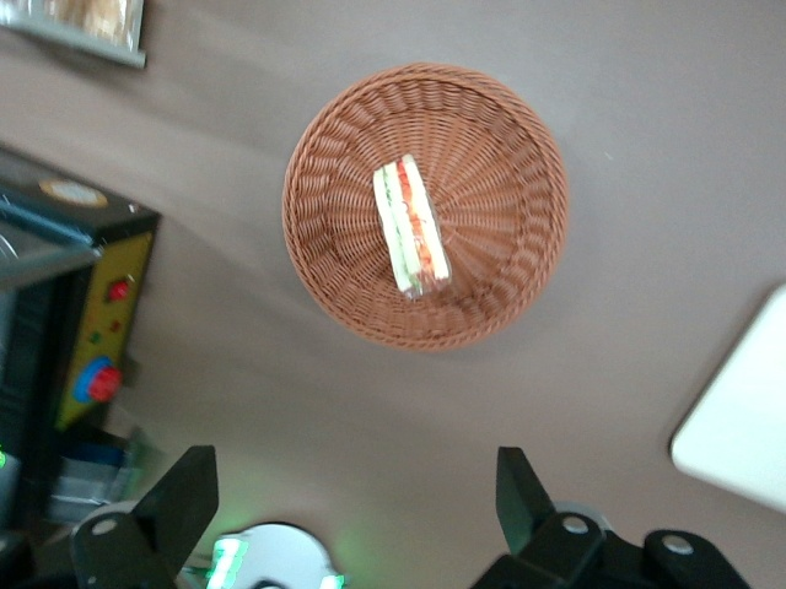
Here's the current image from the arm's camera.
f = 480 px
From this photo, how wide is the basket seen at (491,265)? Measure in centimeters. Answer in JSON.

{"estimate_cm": 29.2}

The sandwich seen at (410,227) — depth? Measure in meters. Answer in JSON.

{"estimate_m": 0.458}

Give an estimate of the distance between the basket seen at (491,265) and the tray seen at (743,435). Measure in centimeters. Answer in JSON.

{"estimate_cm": 39.5}

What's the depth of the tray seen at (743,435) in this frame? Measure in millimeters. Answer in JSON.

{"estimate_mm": 598}

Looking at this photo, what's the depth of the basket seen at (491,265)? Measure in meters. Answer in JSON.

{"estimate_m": 0.543}

